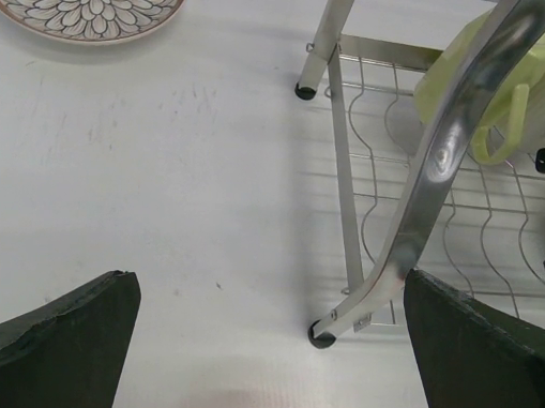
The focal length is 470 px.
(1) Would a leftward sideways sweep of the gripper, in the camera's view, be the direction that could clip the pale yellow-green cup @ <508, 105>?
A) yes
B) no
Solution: B
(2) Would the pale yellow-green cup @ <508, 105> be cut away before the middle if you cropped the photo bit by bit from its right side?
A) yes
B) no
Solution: A
